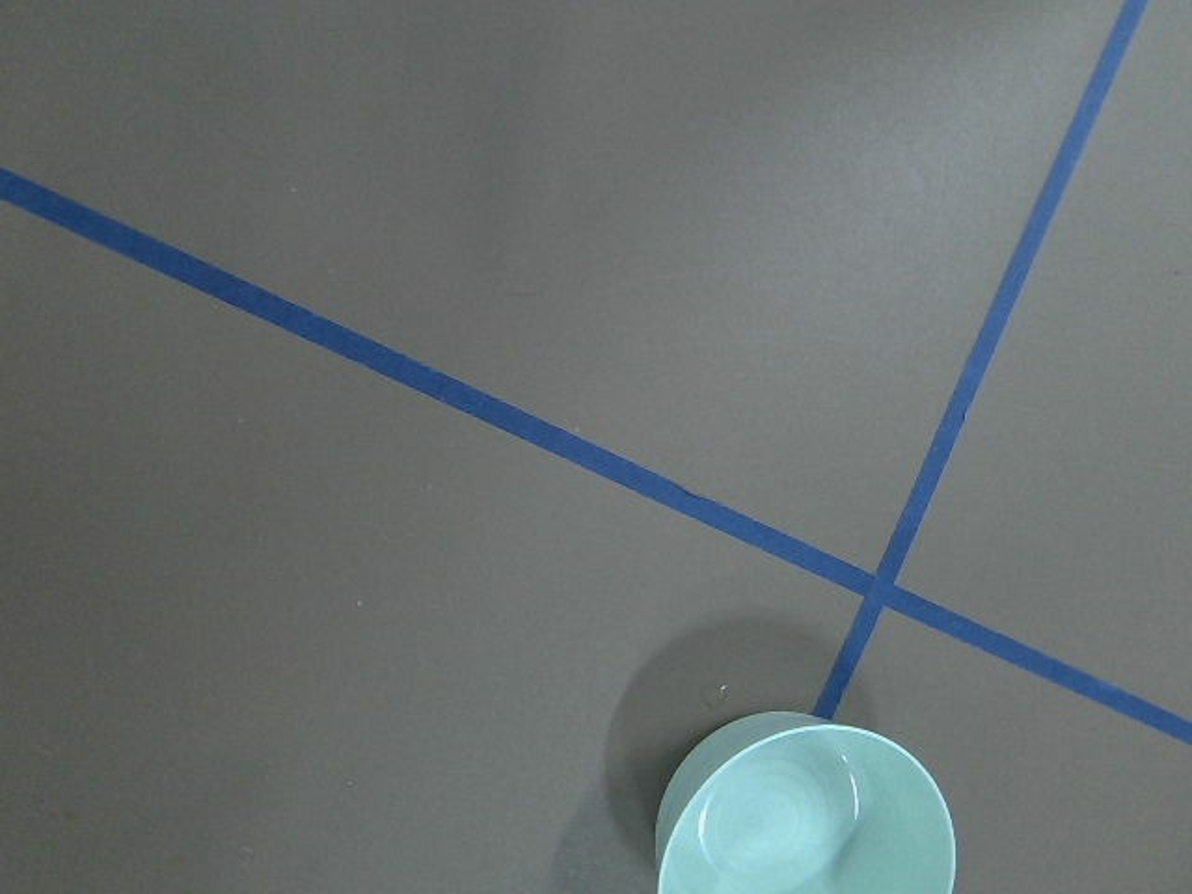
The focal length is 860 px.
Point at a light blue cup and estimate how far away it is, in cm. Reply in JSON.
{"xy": [788, 801], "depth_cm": 36.4}
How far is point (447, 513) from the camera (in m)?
0.34
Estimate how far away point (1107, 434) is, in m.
0.38
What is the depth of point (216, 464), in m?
0.32
